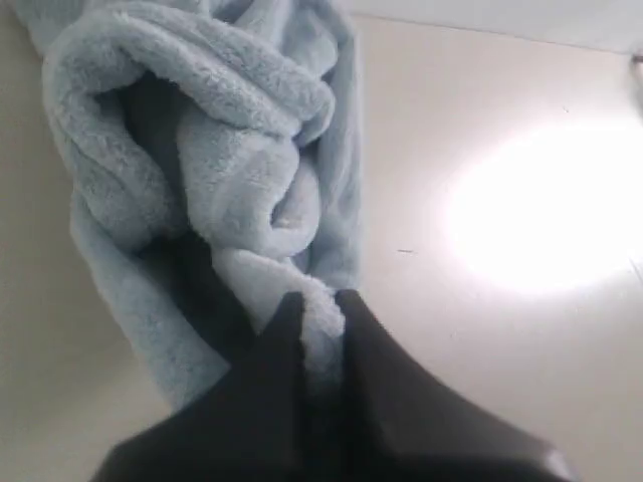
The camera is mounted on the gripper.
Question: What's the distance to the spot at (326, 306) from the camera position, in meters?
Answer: 0.106 meters from the camera.

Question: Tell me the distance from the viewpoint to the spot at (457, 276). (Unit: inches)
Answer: About 16.9 inches from the camera.

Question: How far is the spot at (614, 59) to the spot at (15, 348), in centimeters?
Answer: They're about 115.8 centimeters apart.

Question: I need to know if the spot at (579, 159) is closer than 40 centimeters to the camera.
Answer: no

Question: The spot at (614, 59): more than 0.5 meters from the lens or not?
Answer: yes

